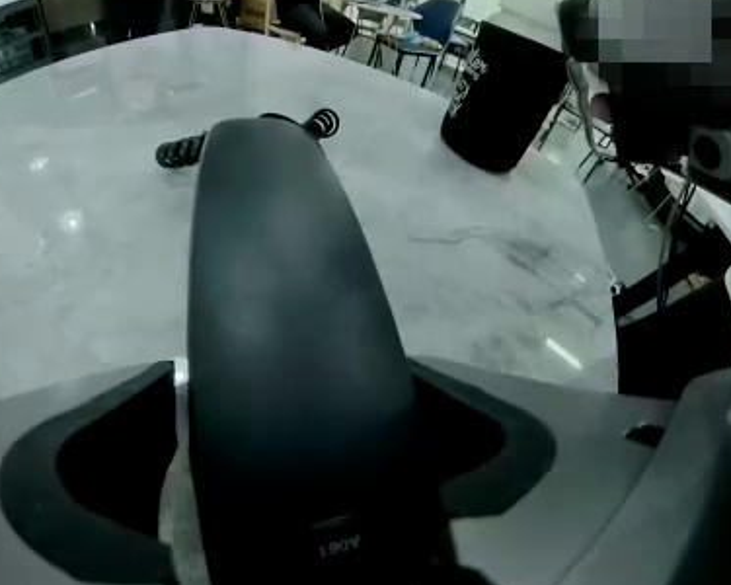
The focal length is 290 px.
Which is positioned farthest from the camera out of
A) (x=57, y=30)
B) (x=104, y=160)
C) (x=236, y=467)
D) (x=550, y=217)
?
(x=57, y=30)

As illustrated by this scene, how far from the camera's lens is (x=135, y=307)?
10.2 cm

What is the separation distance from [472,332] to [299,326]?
8.8 centimetres

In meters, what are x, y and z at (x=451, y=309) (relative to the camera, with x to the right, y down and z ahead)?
(0.042, 0.009, 0.151)

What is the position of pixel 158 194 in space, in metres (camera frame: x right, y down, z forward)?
(-0.118, -0.053, 0.135)

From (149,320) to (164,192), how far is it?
0.084 metres

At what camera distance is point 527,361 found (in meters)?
0.146

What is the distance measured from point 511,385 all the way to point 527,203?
0.177 metres

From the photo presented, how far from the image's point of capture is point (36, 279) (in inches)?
3.40

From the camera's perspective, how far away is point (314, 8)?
115.3cm

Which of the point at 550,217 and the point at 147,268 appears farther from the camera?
the point at 550,217

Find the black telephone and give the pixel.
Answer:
[279,252]

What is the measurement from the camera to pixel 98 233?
0.360 ft

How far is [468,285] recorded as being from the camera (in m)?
0.162

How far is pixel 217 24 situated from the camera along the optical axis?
1.646 m

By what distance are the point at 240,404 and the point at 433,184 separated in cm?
18.6

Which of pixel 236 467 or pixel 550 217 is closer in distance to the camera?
pixel 236 467

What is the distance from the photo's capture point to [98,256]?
0.343 ft
